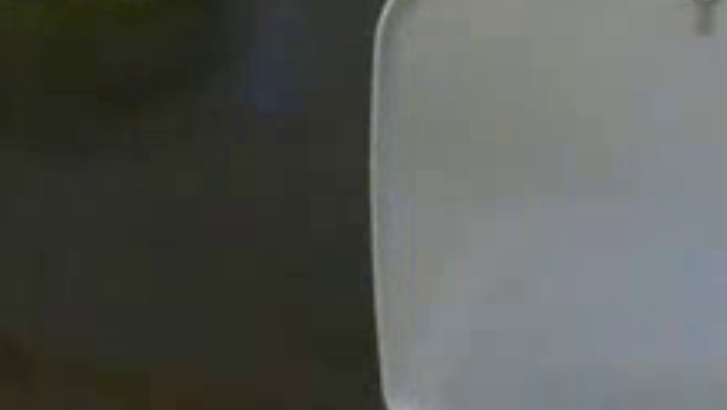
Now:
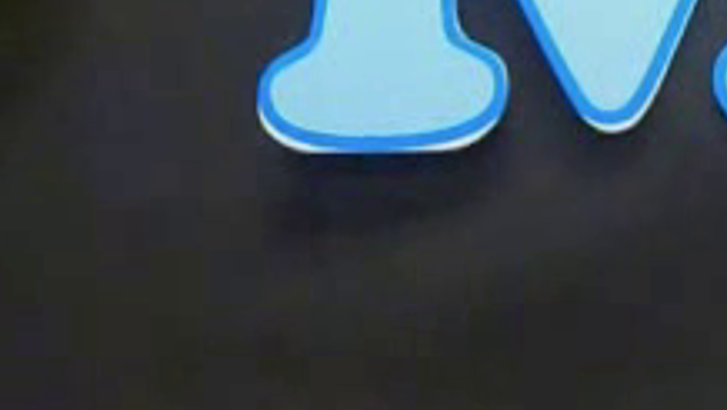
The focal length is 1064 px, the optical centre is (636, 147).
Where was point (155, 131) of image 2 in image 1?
[308, 132]
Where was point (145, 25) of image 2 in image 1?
[307, 42]
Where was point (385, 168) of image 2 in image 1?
hidden
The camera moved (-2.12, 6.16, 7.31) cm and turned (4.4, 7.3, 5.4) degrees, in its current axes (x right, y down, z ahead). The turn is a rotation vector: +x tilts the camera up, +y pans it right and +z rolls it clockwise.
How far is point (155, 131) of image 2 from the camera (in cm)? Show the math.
Match in image 1: (308, 132)
Lens distortion: too large to triangulate
Depth ≈ 45.2 cm
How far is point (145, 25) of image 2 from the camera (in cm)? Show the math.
Match in image 1: (307, 42)
Lens distortion: too large to triangulate
Depth ≈ 44.8 cm
